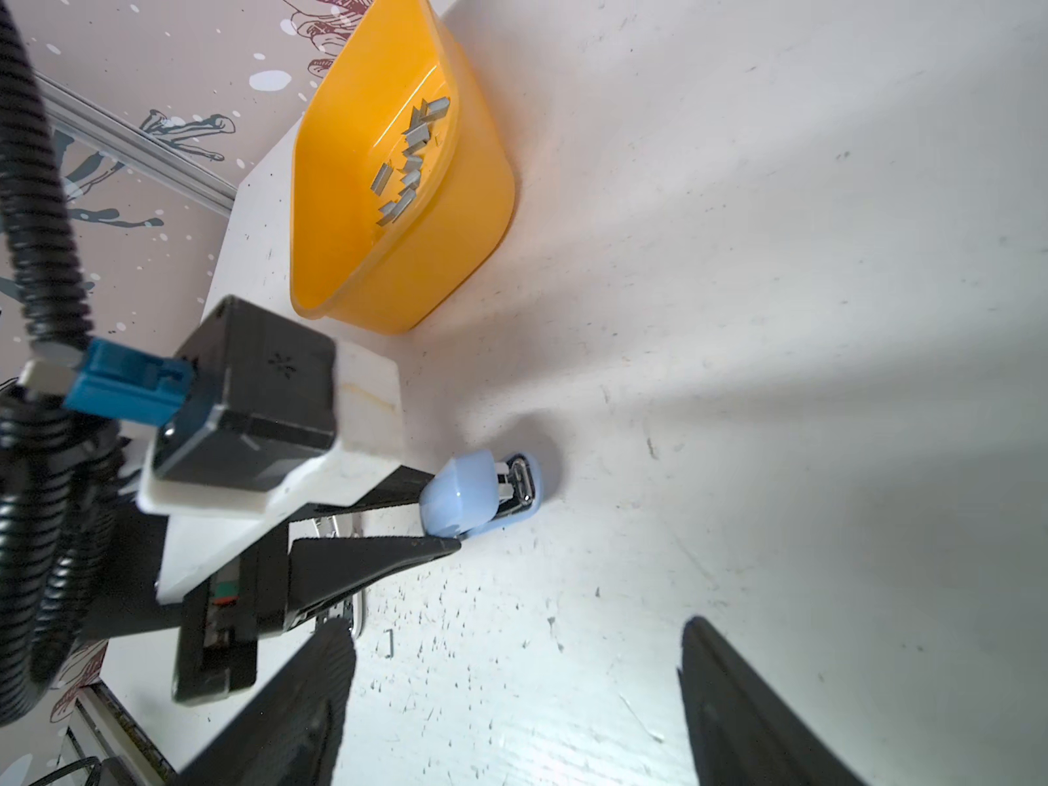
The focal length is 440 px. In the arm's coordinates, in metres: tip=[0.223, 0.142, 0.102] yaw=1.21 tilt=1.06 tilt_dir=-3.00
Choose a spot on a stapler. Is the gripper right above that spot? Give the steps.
Stapler: pixel (470, 493)
Going straight down, the gripper lands at: (675, 617)
Error right in the picture ≈ -0.059 m
Error up in the picture ≈ 0.042 m
Picture right, in the arm's axes = (cos(yaw), sin(yaw)) = (cos(1.21), sin(1.21)) = (0.353, 0.936)
Picture up, in the arm's axes = (-sin(yaw), cos(yaw)) = (-0.936, 0.353)
Move = error right × picture right + error up × picture up = -0.059 × (0.353, 0.936) + 0.042 × (-0.936, 0.353) = (-0.060, -0.040) m
Goal = tip + move = (0.223, 0.142) + (-0.060, -0.040) = (0.163, 0.102) m
Distance to move = √((-0.060)² + (-0.040)²) = 0.072 m
Lined up (within 0.02 m)? 0.072 ≥ 0.02, so no
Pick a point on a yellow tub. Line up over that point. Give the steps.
Yellow tub: pixel (420, 285)
Going straight down, the gripper lands at: (675, 617)
Error right in the picture ≈ -0.116 m
Error up in the picture ≈ 0.167 m
Picture right, in the arm's axes = (cos(yaw), sin(yaw)) = (cos(1.21), sin(1.21)) = (0.353, 0.936)
Picture up, in the arm's axes = (-sin(yaw), cos(yaw)) = (-0.936, 0.353)
Move = error right × picture right + error up × picture up = -0.116 × (0.353, 0.936) + 0.167 × (-0.936, 0.353) = (-0.197, -0.050) m
Goal = tip + move = (0.223, 0.142) + (-0.197, -0.050) = (0.026, 0.092) m
Distance to move = √((-0.197)² + (-0.050)²) = 0.203 m
Lined up to begin with (within 0.02 m)? 0.203 ≥ 0.02, so no
